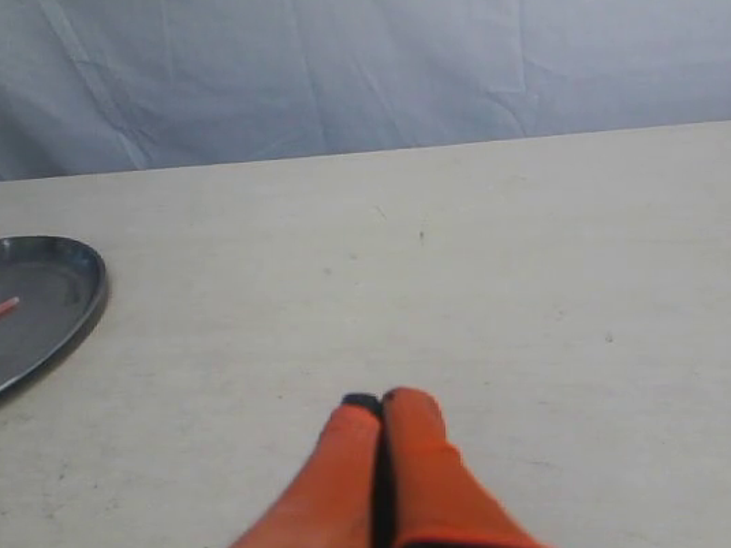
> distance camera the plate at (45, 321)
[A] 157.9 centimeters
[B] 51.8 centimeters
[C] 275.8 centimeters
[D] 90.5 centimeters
[B]
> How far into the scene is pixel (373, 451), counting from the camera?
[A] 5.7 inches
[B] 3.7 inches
[B]
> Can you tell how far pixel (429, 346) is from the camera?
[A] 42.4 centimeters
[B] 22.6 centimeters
[A]
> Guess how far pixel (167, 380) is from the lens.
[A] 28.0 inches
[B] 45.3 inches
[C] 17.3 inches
[C]
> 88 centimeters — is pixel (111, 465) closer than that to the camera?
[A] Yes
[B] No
[A]
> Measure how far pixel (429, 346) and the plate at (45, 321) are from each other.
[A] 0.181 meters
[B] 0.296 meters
[B]
